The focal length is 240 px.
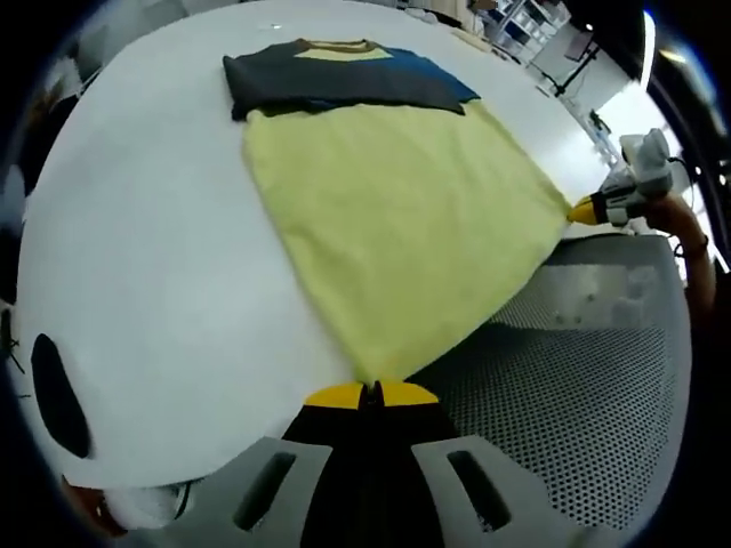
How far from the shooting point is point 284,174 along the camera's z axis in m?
0.151

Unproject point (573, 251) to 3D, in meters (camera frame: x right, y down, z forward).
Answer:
(0.283, -0.032, 0.250)

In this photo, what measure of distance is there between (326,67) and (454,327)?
0.304 meters

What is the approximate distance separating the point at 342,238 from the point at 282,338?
7.0 cm

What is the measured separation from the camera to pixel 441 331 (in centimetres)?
15.2

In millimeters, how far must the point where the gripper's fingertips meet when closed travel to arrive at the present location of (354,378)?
11

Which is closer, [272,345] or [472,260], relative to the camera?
[272,345]

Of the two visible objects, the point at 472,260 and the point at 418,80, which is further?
the point at 418,80

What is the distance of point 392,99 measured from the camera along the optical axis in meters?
0.213

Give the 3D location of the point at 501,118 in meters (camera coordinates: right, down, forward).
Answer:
(0.225, -0.269, 0.309)

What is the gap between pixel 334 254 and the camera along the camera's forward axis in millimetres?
144

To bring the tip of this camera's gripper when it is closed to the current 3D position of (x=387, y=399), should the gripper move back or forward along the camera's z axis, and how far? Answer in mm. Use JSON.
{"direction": "back", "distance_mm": 33}

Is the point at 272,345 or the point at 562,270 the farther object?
the point at 562,270

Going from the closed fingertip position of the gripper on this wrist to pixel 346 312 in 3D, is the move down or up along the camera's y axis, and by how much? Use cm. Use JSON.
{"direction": "up", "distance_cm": 2.9}

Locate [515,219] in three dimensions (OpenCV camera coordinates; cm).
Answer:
(14.9, -5.6, 21.4)

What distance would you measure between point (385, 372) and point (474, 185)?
184mm

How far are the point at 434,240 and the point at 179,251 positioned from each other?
174 millimetres

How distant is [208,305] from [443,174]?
20.7cm

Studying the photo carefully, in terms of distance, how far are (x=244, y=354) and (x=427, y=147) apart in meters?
0.222

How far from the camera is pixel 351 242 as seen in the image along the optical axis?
15.0cm

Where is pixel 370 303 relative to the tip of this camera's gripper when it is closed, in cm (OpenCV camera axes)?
(0.2, -3.3, 1.9)

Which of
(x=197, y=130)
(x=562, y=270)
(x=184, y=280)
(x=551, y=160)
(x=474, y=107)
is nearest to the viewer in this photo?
(x=184, y=280)

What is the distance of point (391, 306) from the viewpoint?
0.147m

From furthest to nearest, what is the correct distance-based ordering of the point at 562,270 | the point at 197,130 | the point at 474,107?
the point at 474,107 → the point at 562,270 → the point at 197,130

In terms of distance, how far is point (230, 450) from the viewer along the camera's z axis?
0.091 meters

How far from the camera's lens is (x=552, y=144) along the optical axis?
37.7 centimetres

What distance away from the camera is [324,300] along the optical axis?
0.445 ft
